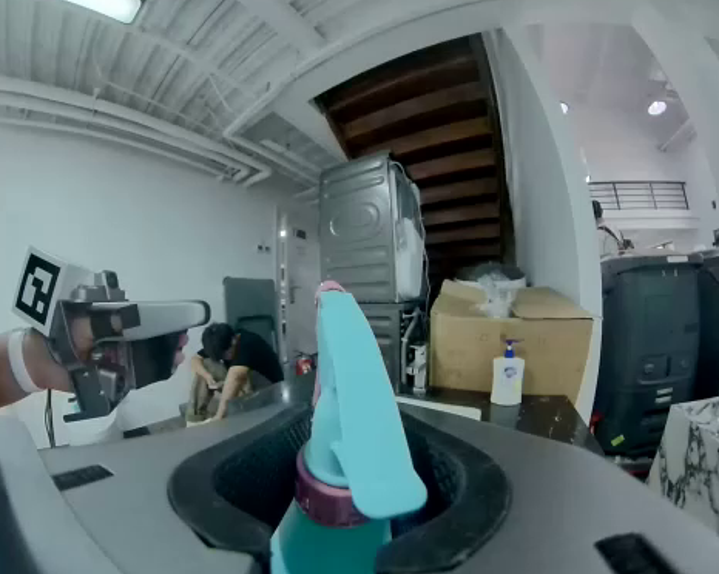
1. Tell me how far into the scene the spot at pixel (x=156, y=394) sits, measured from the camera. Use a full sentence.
The distance between the lens and the spot at pixel (x=156, y=394) is 150.0 centimetres.
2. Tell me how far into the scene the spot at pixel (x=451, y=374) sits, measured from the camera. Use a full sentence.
The distance between the lens and the spot at pixel (x=451, y=374) is 78.9 centimetres.
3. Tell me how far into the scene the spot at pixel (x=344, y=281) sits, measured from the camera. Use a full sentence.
The distance between the lens and the spot at pixel (x=344, y=281) is 129.9 centimetres.
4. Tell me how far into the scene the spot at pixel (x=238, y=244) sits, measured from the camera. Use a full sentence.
The distance between the lens and the spot at pixel (x=238, y=244) is 240.0 centimetres.
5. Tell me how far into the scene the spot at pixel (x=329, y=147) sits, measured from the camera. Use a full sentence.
The distance between the lens and the spot at pixel (x=329, y=147) is 199.7 centimetres.
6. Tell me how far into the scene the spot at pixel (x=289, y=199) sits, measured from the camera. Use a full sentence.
The distance between the lens and the spot at pixel (x=289, y=199) is 304.5 centimetres.
